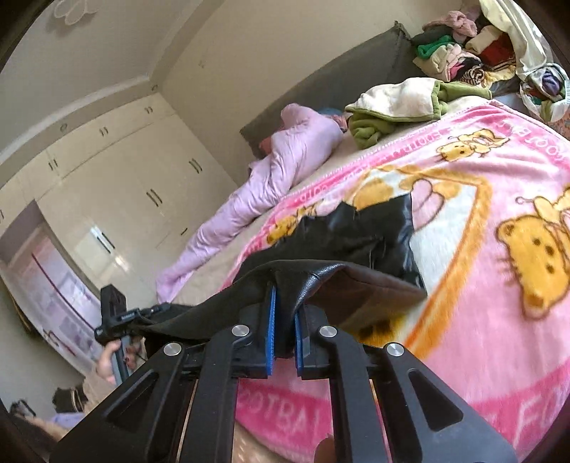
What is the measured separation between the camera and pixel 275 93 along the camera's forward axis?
2.100m

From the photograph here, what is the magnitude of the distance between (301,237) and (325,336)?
460 mm

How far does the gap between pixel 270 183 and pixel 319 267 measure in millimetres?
1022

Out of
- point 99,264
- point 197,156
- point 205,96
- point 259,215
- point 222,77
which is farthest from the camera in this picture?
point 197,156

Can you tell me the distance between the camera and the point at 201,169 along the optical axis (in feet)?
9.159

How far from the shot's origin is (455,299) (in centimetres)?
18.7

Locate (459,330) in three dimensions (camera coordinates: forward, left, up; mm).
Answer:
(159, -188, -104)

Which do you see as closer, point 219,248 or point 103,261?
point 219,248

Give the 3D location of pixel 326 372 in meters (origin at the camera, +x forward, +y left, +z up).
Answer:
(0.065, -0.015, -0.049)

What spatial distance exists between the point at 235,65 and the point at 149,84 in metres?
1.459

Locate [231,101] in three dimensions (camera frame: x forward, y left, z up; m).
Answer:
(2.327, 0.649, 1.654)

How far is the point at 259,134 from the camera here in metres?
2.301

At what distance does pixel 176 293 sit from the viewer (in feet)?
3.471

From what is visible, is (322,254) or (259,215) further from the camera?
(259,215)

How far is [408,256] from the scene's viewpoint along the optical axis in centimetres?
27.2

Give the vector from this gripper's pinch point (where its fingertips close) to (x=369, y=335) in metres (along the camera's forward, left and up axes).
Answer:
(0.110, -0.107, -0.092)

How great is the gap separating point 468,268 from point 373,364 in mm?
242

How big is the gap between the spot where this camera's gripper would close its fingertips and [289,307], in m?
0.031

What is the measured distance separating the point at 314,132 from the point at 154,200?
1.981 m

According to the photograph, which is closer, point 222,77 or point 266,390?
point 266,390

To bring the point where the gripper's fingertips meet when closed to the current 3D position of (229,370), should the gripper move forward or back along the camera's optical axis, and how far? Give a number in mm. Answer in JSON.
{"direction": "back", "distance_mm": 71}

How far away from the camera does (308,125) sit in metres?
1.131

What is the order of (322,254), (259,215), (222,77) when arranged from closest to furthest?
(322,254), (259,215), (222,77)

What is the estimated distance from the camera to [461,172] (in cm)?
32.6

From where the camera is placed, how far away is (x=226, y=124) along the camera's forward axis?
2585mm

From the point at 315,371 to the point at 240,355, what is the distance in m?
0.027

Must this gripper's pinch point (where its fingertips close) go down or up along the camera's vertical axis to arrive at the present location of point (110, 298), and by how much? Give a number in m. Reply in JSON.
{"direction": "down", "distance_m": 0.094}
